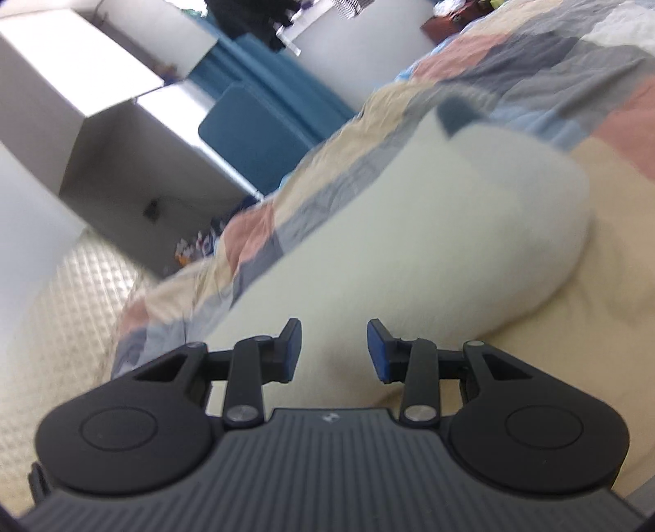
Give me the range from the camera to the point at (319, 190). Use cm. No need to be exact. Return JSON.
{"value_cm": 59}
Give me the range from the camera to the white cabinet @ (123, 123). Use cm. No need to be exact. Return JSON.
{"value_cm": 115}
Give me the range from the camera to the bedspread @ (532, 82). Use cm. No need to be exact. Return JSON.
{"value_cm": 26}
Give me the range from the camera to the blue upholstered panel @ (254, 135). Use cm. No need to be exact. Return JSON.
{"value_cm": 133}
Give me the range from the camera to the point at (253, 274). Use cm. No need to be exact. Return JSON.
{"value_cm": 59}
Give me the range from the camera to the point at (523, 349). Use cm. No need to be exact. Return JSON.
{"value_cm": 16}
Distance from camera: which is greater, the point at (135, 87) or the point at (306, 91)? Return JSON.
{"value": "point at (306, 91)"}
